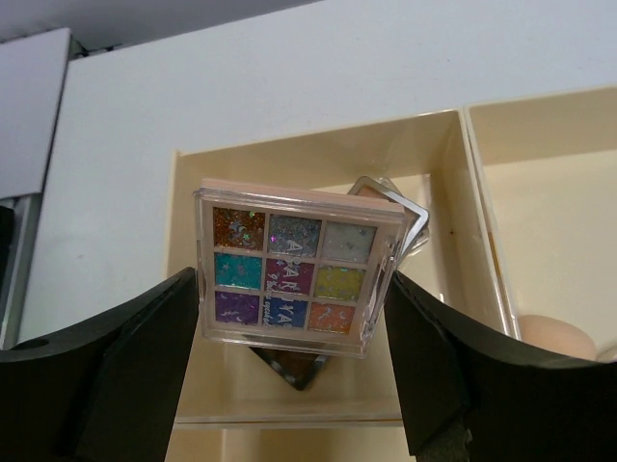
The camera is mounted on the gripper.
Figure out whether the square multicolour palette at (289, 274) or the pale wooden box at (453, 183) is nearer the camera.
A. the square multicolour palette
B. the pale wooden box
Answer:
A.
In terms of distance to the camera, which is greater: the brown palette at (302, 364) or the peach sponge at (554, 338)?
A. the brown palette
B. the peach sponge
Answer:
A.
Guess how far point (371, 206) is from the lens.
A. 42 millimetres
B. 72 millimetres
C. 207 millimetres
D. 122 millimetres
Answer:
D.
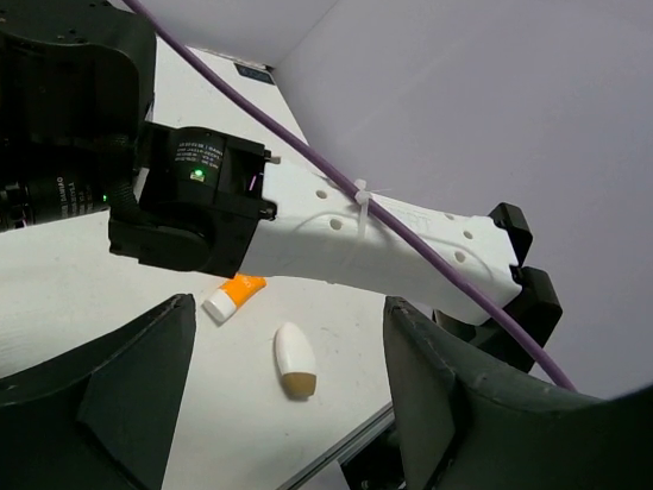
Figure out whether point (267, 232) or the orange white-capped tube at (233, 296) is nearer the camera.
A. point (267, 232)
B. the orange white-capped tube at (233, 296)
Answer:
A.
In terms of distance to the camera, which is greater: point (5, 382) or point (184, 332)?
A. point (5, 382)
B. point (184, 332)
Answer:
B.
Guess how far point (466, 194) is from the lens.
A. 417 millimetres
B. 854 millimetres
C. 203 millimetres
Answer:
B.
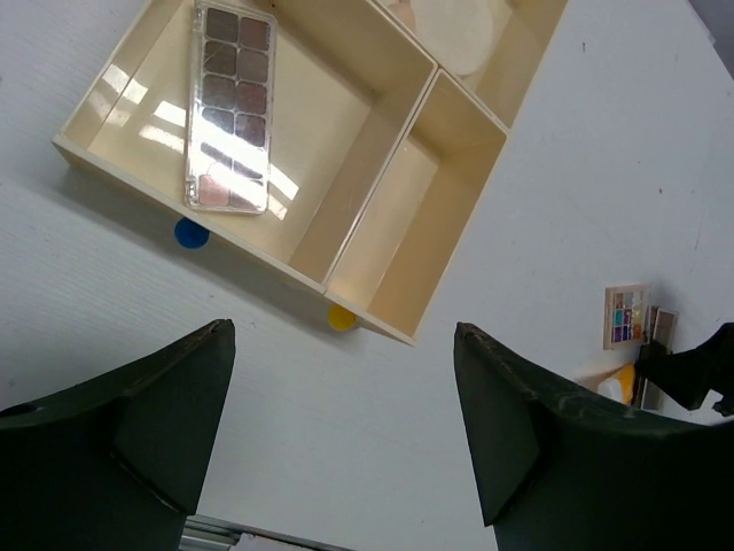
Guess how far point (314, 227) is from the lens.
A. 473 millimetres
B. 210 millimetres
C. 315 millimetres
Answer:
C.
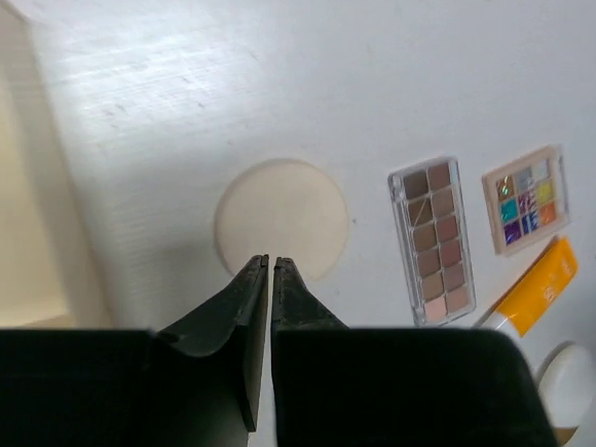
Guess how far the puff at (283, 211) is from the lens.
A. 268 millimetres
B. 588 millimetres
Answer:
A.
